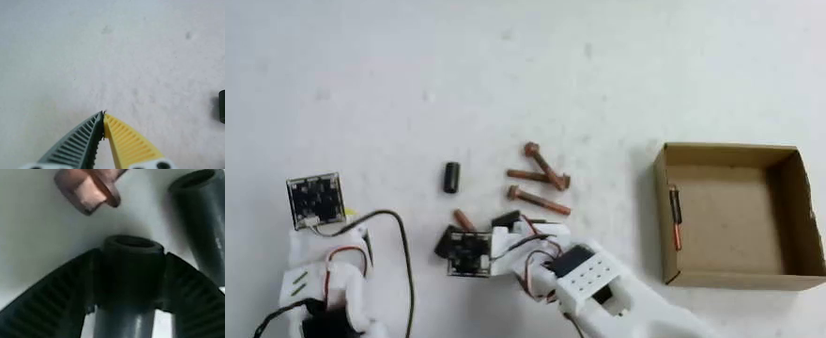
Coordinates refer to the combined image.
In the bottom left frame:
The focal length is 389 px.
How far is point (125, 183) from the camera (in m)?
0.127
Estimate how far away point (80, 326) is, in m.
0.112
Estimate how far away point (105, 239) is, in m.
0.126
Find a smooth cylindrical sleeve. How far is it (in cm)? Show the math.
Pixel: (130, 293)
Edges: (95, 295), (156, 304)
Size in pixels = √((156 - 95)² + (304 - 295)²) = 62 px
Actual size ≈ 1.9 cm
Depth = focal length · actual size / size in pixels = 389 · 1.9 / 62 = 11.9 cm
